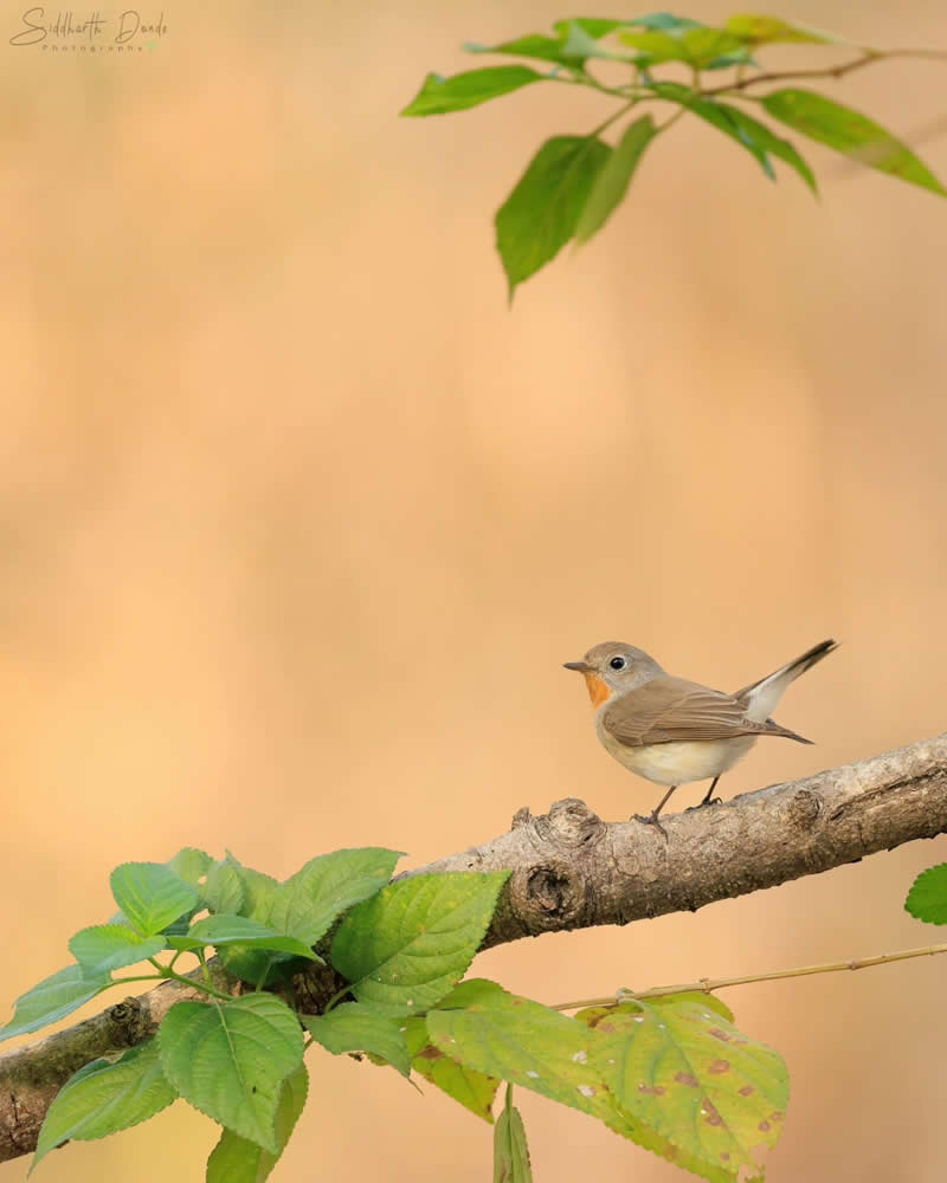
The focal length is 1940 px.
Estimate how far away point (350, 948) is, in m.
0.492
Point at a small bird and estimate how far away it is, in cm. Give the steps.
Pixel: (681, 716)
Endpoints: (596, 713), (811, 742)
Size in the image = sqrt((811 - 596)**2 + (742 - 713)**2) = 217 px
Actual size ~ 8.3 cm
Distance from the camera = focal length * actual size / size in the image = 1940 * 8.3 / 217 = 74.2 cm
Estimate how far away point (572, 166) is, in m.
0.408
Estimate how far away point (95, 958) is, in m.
0.466
